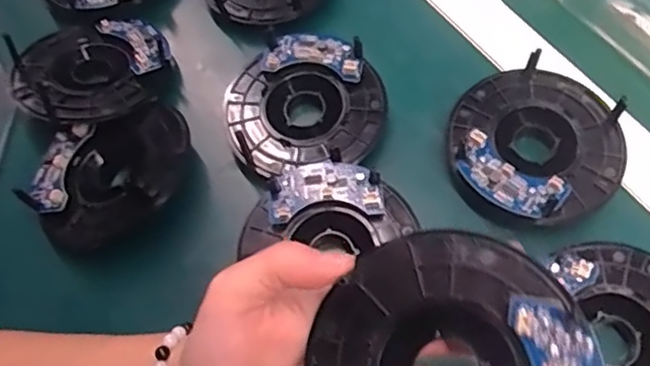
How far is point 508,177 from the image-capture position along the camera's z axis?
1.143 ft

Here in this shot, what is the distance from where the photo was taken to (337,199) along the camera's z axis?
351 mm

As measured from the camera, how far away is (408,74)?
42.0 centimetres

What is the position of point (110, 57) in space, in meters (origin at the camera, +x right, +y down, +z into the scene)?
(-0.147, -0.086, 0.423)

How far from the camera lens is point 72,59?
42.1 cm

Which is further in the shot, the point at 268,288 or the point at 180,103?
the point at 180,103

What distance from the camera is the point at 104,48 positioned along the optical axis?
0.425 meters

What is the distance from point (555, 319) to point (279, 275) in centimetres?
9.7

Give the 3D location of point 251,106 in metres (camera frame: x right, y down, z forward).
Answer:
(-0.047, -0.050, 0.397)

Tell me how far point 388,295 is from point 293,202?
0.427 feet

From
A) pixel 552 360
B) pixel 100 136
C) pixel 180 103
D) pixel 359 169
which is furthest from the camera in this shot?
pixel 180 103

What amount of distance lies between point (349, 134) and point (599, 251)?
157 millimetres

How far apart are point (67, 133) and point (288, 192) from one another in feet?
0.505

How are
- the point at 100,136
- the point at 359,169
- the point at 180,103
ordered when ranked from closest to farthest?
the point at 359,169 < the point at 100,136 < the point at 180,103

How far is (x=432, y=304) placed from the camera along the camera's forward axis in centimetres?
22.8

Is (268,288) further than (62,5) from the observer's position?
No

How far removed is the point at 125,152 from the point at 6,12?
19.9 cm

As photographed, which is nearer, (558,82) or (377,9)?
(558,82)

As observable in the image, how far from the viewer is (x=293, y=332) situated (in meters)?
0.243

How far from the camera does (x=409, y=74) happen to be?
0.420 m

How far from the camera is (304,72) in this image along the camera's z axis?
1.309 feet

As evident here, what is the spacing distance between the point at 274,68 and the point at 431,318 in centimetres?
22.1

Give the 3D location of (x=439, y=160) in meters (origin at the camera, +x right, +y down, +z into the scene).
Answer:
(0.074, -0.015, 0.396)
